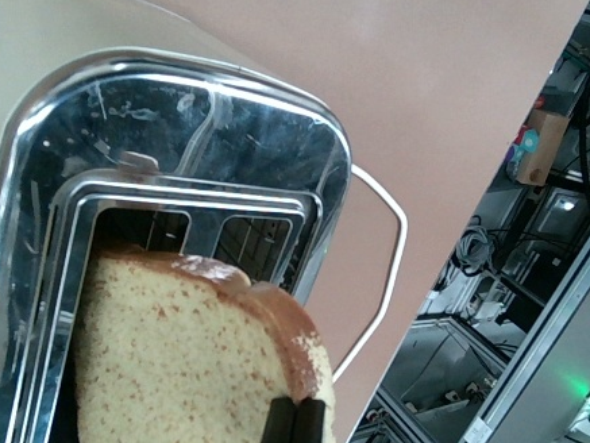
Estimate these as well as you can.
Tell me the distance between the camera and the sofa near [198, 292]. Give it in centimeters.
Not found.
